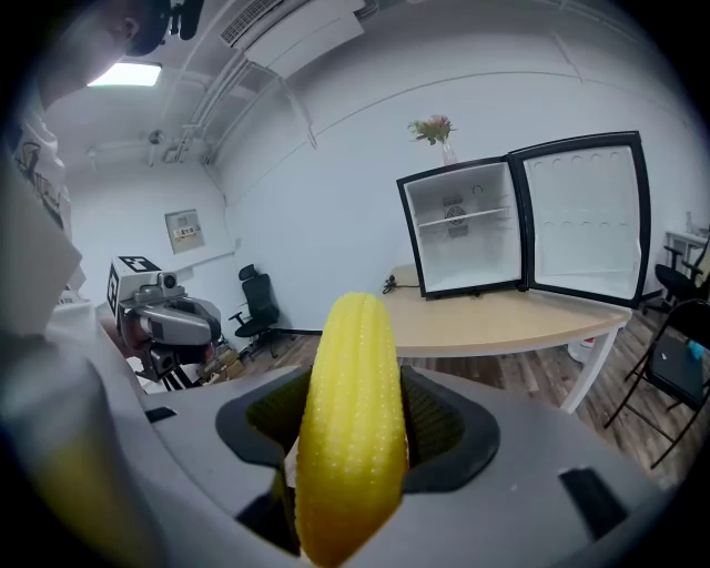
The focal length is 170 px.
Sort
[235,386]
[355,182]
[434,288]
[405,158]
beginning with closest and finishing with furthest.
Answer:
[235,386] → [434,288] → [405,158] → [355,182]

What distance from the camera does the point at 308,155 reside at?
4.373 feet

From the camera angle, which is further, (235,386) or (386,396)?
(386,396)

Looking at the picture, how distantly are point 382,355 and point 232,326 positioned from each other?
2.60 m

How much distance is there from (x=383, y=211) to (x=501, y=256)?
92.9 cm

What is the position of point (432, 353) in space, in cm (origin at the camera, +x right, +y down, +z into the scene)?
(21.3, 19.8, 42.7)

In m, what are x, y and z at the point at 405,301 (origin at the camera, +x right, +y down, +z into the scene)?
(0.219, 0.081, 0.725)

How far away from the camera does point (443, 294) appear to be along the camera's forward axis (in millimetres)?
613

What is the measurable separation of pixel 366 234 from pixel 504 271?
1.06 m

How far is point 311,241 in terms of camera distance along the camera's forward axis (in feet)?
5.39

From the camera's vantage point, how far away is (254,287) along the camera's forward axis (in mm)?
2063

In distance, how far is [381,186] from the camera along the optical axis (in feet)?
4.00

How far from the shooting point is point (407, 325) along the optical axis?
55.1cm

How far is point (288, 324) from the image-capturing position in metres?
2.26

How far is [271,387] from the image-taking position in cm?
7.1

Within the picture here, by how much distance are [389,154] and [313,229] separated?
0.95m

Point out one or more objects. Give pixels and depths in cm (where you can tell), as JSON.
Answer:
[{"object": "yellow corn cob", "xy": [352, 423], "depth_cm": 7.2}, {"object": "small black fridge", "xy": [460, 232], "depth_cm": 68.1}, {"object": "light wooden table", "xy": [521, 318]}]

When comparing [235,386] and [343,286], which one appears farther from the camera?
[343,286]
